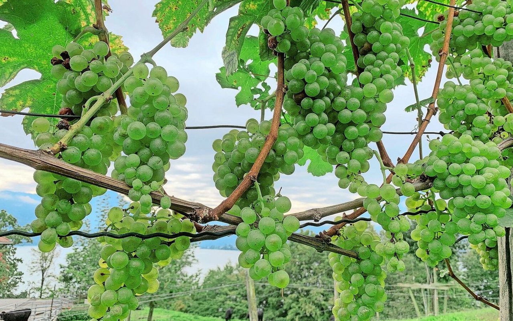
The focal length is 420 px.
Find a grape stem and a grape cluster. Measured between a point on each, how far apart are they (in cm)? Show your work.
Grape stem: at (261, 154), depth ≈ 37.4 cm
Grape cluster: at (81, 146), depth ≈ 33.9 cm
Offset across the image ≈ 14.7 cm
Depth offset = 37.4 - 33.9 = 3.5 cm
Total distance = sqrt(offset across the image^2 + depth offset^2) = sqrt(14.7^2 + 3.5^2) = 15.1 cm
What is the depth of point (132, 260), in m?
0.356
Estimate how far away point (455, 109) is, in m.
0.503
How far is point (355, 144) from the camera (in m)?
0.425
